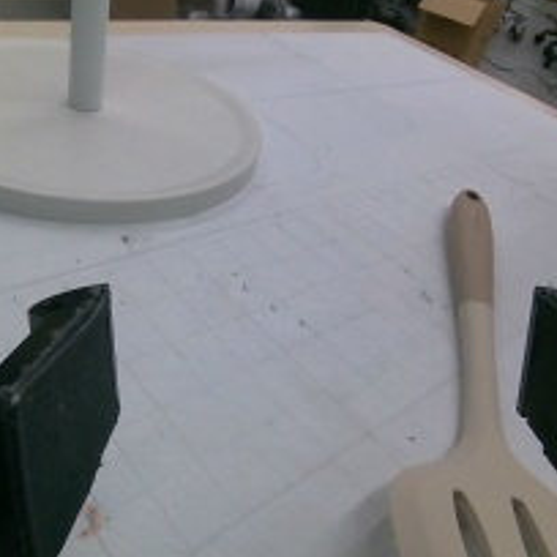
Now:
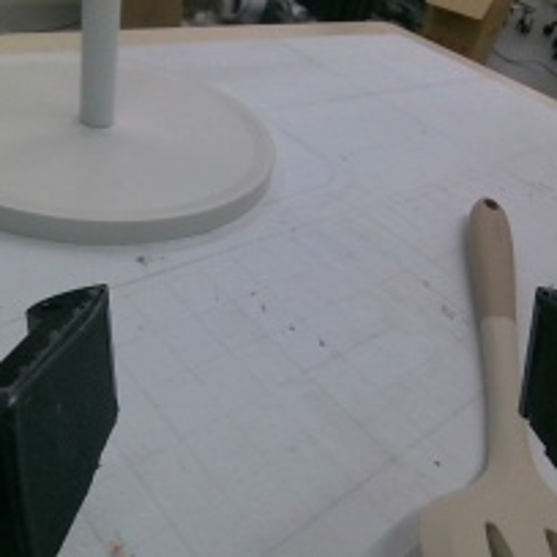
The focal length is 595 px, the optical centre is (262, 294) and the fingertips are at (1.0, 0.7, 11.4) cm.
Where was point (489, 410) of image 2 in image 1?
[464, 390]
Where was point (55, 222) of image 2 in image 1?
[41, 200]
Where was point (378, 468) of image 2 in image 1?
[353, 441]
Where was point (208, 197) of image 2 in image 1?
[194, 181]
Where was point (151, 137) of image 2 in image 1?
[140, 123]
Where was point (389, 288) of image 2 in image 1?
[370, 272]
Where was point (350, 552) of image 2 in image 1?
[323, 520]
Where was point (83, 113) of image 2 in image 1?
[71, 97]
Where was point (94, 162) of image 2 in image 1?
[82, 144]
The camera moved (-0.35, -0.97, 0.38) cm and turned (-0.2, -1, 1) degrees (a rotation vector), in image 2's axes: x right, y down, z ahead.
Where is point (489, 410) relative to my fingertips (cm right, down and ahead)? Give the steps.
In image 1: (464, 390)
Lens distortion: small
With the camera's turn undone = (464, 390) rotated by (0.2, 1, -1) degrees = (477, 385)
Disparity in y = 385 − 410 = -25 px
Pixels from centre = 385 − 294 = 91 px
Depth = (focal length × move down − pixels from centre × move ahead) / disparity = (595 × (-0.97) − 91 × 0.38) / (-25) = (-577.15 − 34.58) / (-25) = -611.73 / (-25) = 24.5 cm
Right of the camera = (x − centre x) × depth / focal length = (489 − 262) × 24.5 / 595 = 9.3 cm
Down from the camera = (y − centre y) × depth / focal length = (410 − 294) × 24.5 / 595 = 4.8 cm
Offset = (right, down, depth) − fingertips = (9.3, 4.8, 24.5) − (1.0, 0.7, 11.4) = (8.3, 4.1, 13.1) cm
Between the fingers? no
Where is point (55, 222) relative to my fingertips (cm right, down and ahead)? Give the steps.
In image 1: (41, 200)
Lens distortion: small
With the camera's turn undone = (41, 200) rotated by (0.2, 1, -1) degrees = (51, 202)
Disparity in y = 202 − 222 = -20 px
Pixels from centre = 202 − 294 = -92 px
Depth = (focal length × move down − pixels from centre × move ahead) / disparity = (595 × (-0.97) − (-92) × 0.38) / (-20) = (-577.15 − (-34.96)) / (-20) = -542.19 / (-20) = 27.1 cm
Right of the camera = (x − centre x) × depth / focal length = (55 − 262) × 27.1 / 595 = -9.4 cm
Down from the camera = (y − centre y) × depth / focal length = (222 − 294) × 27.1 / 595 = -3.3 cm
Offset = (right, down, depth) − fingertips = (-9.4, -3.3, 27.1) − (1.0, 0.7, 11.4) = (-10.4, -4.0, 15.7) cm
Between the fingers? no
